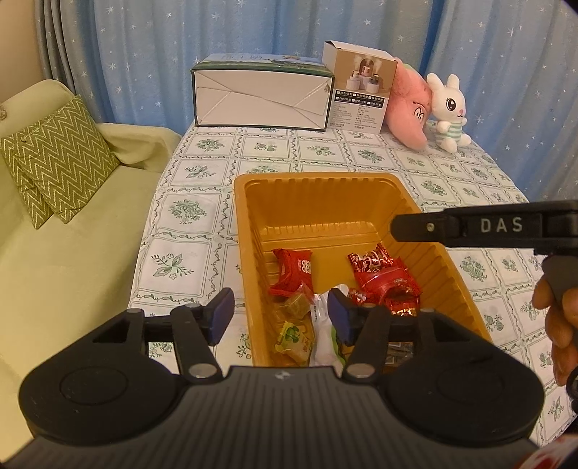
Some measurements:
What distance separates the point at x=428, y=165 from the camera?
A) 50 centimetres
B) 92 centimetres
A
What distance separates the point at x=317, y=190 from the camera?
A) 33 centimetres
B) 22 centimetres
A
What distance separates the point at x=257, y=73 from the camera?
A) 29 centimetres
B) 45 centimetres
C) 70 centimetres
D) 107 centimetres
B
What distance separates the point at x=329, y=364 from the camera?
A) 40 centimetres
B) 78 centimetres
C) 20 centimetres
C
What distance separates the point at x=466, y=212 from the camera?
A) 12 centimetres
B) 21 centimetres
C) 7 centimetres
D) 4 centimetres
A
